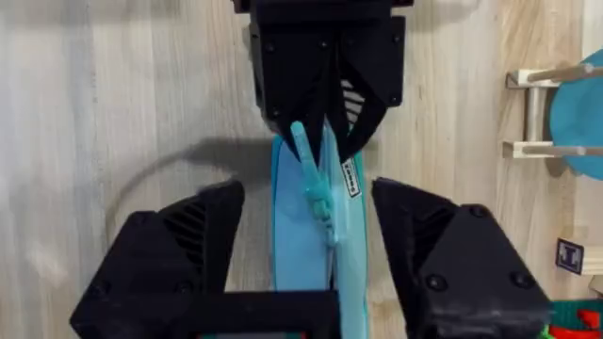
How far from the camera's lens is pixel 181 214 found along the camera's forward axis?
5.92 inches

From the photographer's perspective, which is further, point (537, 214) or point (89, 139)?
point (537, 214)

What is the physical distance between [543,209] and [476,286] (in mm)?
313

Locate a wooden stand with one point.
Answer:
(536, 79)

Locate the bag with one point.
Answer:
(316, 246)

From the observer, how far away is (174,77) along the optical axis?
0.291m

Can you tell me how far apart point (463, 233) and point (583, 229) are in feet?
1.098

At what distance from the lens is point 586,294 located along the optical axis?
37.1cm

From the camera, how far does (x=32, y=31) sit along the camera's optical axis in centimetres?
27.2

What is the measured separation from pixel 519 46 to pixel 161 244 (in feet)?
1.199

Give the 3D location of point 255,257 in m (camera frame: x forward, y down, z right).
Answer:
(0.314, 0.085, -0.045)

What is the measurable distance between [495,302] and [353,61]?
141 millimetres

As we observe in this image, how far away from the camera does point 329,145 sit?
224 millimetres

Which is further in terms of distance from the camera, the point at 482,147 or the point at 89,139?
the point at 482,147

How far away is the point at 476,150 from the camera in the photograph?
0.338 metres

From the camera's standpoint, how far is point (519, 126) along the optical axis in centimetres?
34.3

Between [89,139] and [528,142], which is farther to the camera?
[528,142]

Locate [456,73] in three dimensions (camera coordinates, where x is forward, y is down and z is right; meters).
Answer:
(0.329, -0.086, 0.144)

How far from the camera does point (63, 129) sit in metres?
0.281
